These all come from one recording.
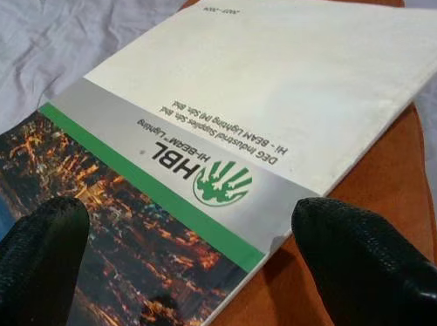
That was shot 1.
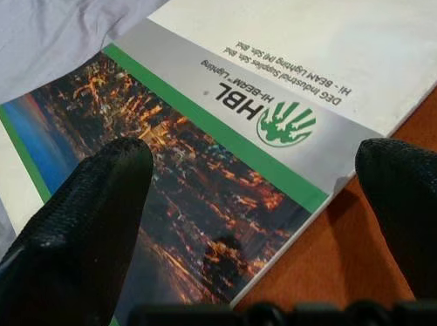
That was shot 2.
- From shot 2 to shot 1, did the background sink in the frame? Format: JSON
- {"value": "yes"}
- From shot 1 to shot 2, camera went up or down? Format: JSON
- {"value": "down"}
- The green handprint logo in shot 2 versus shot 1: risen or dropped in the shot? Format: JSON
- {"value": "risen"}
